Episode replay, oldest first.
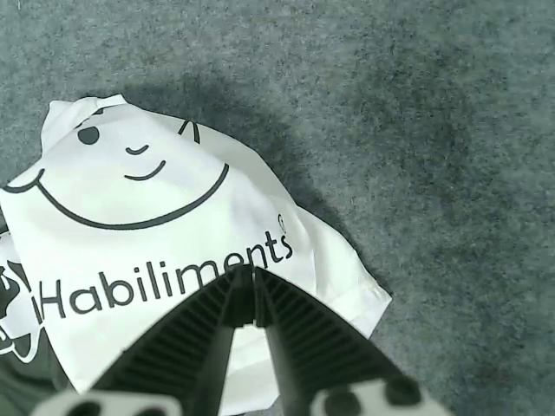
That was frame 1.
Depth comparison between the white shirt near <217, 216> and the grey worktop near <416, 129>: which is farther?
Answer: That's the grey worktop.
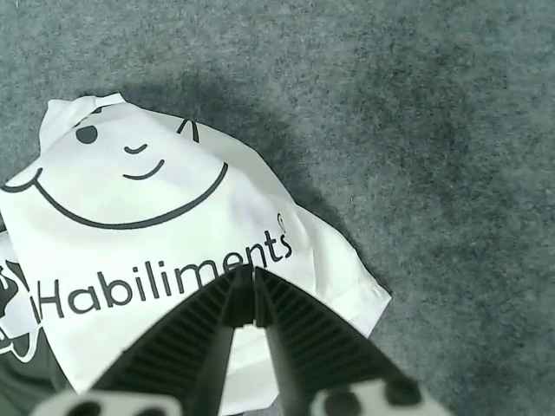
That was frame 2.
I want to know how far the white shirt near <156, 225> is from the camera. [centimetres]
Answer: The camera is 18.4 centimetres from the white shirt near <156, 225>.
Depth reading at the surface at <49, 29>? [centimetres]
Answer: Around 29.6 centimetres.
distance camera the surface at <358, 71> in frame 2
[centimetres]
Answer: Roughly 26.9 centimetres.
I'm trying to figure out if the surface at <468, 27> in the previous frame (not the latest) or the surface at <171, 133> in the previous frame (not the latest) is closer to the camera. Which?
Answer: The surface at <171, 133> in the previous frame (not the latest) is the nearer one.
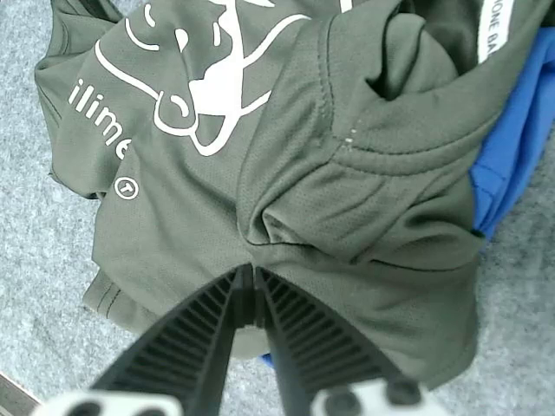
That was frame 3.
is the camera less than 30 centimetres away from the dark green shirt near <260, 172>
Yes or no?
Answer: Yes.
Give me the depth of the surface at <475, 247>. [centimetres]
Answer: About 12.7 centimetres.
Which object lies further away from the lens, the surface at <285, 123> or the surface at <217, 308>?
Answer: The surface at <285, 123> is deeper.
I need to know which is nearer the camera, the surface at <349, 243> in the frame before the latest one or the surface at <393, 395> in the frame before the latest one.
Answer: Looks like the surface at <393, 395> in the frame before the latest one.
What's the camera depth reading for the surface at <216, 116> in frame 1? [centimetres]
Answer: Around 28.2 centimetres.
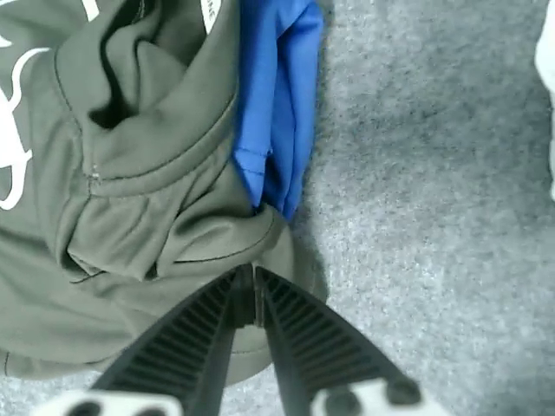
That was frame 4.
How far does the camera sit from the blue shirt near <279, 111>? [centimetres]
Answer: The depth is 15.7 centimetres.
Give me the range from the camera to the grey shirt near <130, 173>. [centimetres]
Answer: It's about 12.0 centimetres away.
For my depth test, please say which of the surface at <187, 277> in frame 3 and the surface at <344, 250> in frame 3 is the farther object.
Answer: The farther one is the surface at <187, 277> in frame 3.
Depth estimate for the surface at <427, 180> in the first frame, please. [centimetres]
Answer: About 26.4 centimetres from the camera.
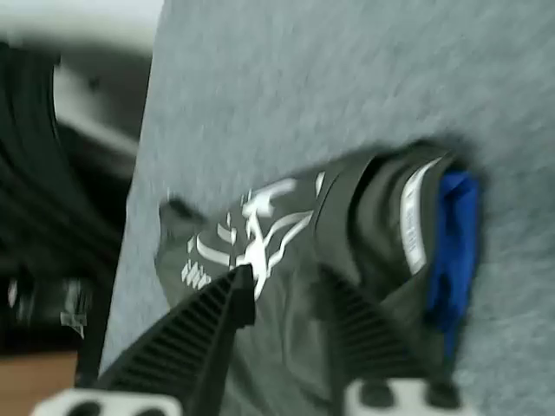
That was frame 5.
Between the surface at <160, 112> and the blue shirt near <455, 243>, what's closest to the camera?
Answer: The closer one is the blue shirt near <455, 243>.
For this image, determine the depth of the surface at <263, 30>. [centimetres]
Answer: Maybe 40.9 centimetres.
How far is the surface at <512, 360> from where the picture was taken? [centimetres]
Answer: Roughly 23.4 centimetres from the viewpoint.
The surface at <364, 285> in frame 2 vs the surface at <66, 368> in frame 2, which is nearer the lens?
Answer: The surface at <66, 368> in frame 2.
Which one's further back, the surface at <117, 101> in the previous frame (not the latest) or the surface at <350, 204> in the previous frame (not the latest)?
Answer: The surface at <350, 204> in the previous frame (not the latest) is farther.
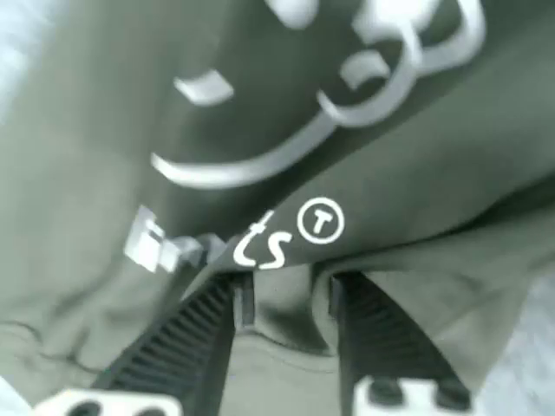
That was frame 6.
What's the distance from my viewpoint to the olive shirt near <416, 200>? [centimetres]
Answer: Somewhere near 13.2 centimetres.
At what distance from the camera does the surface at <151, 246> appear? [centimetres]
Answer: Roughly 14.9 centimetres from the viewpoint.
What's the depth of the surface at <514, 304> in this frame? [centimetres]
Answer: 14.1 centimetres.
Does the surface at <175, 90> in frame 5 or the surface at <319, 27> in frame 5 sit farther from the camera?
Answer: I think the surface at <175, 90> in frame 5.
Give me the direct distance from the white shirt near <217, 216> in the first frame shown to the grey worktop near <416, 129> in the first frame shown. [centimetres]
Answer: Estimated: 15.4 centimetres.
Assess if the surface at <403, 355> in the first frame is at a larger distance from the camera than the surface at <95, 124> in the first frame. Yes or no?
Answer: Yes.
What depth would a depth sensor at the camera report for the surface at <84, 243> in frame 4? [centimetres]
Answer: Its depth is about 13.5 centimetres.
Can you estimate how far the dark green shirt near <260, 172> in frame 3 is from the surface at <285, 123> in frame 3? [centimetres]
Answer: About 2.0 centimetres.
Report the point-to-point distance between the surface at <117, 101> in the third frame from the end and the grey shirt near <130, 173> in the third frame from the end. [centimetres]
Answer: Roughly 2.6 centimetres in a straight line.
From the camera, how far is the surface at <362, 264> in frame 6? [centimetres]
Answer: About 14.0 centimetres.
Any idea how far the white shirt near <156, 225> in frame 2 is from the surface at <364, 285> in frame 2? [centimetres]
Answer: They're about 14.2 centimetres apart.
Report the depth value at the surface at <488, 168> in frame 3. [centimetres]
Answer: It's roughly 13.0 centimetres from the lens.
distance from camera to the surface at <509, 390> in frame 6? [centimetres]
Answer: About 15.5 centimetres.
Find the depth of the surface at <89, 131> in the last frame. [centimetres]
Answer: 13.9 centimetres, roughly.
